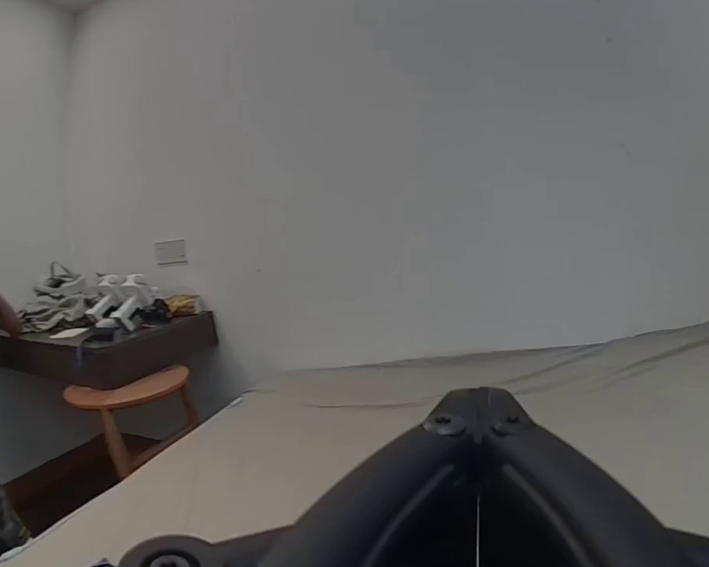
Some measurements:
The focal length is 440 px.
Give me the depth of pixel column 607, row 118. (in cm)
Maybe 120 cm.
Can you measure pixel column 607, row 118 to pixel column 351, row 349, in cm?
Just about 122 cm.
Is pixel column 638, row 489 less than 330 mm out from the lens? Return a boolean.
false
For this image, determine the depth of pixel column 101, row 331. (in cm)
Somewhere near 139 cm.
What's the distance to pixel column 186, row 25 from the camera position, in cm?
About 169 cm.
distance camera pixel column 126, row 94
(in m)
Looks like 1.85 m.
